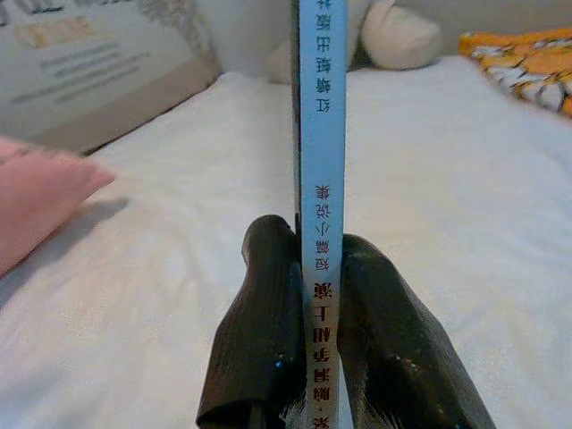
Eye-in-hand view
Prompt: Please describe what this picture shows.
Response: A black gripper holds a thin book with a blue spine bearing Chinese characters above a white, bed-like surface, with cushions and other soft items in the background.

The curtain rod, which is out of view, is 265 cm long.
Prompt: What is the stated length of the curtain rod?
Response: The stated length of the curtain rod is 265 cm.

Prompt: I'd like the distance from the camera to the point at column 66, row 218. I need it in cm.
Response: About 44.5 centimeters from the camera.

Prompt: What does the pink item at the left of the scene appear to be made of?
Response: It appears to be made of fabric.

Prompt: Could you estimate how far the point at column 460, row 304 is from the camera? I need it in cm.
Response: Depth: 28.3 centimeters.

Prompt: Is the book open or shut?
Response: Shut

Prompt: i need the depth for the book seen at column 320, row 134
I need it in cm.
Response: The camera is 7.3 centimeters from the book seen at column 320, row 134.

